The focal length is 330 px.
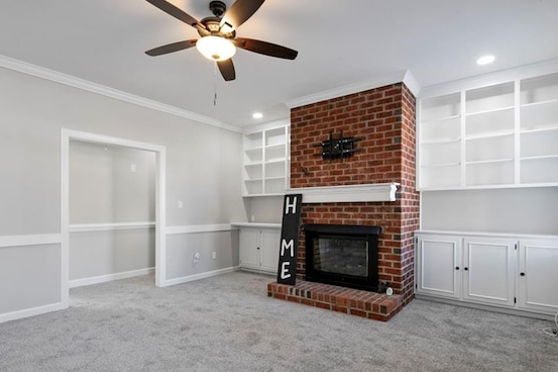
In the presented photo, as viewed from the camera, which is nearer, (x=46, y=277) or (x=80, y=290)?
(x=46, y=277)

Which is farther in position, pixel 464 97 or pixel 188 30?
pixel 464 97

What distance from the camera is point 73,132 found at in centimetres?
382

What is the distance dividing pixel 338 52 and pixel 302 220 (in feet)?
7.39

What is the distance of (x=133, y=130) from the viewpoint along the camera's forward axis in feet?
14.7

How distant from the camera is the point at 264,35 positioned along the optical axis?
2963mm

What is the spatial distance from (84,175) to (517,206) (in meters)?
5.91

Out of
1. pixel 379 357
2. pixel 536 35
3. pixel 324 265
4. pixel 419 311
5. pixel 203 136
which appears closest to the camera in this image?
pixel 379 357

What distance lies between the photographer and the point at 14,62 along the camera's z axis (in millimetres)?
3321

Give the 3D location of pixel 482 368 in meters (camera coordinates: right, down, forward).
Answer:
(1.47, 1.32, 2.44)

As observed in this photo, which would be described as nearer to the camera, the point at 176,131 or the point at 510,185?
the point at 510,185

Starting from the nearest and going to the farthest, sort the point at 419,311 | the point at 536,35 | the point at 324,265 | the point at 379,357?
the point at 379,357
the point at 536,35
the point at 419,311
the point at 324,265

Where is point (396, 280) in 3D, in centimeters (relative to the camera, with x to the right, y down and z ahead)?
(132, 107, 379)

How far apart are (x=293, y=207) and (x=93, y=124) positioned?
2.77m

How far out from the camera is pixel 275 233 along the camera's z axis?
18.2 feet

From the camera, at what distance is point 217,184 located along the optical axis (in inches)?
227

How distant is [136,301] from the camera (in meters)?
3.98

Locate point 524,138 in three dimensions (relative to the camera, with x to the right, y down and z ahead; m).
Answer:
(2.77, -0.53, 3.87)

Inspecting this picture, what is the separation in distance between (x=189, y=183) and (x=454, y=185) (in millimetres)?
3764

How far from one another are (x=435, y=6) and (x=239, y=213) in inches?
177

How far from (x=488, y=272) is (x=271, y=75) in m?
3.28

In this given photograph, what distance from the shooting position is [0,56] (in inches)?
126

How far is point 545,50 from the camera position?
3320 millimetres
